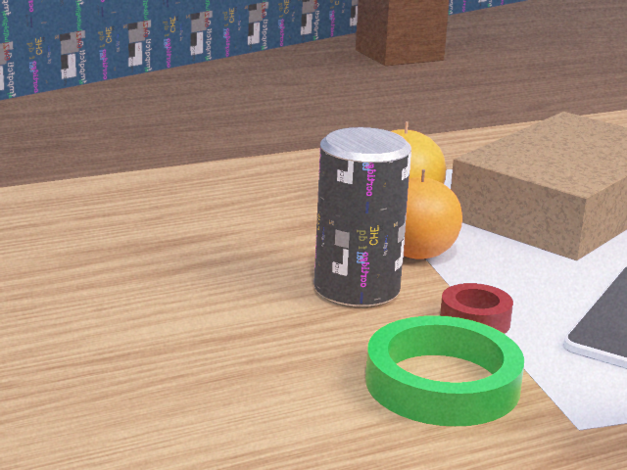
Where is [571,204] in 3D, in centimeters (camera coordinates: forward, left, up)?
(95.0, -20.9, 2.5)

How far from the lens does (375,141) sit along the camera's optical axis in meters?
0.85

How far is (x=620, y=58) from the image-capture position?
4.12m

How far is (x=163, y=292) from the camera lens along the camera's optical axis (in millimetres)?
883

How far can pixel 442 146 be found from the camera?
1.22m

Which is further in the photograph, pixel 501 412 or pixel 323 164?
pixel 323 164

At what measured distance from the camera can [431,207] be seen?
919 mm

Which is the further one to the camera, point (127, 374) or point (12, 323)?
point (12, 323)

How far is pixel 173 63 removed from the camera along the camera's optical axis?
3.77m

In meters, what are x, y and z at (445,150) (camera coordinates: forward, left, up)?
(1.204, -0.135, 0.087)

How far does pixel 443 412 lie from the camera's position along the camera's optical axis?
28.59 inches

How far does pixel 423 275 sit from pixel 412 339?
0.442 feet

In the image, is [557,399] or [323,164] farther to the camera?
[323,164]

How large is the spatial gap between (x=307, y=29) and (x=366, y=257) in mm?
3357

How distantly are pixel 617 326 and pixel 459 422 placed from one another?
0.584 ft

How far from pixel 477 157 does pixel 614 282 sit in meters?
0.18

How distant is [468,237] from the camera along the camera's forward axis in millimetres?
999
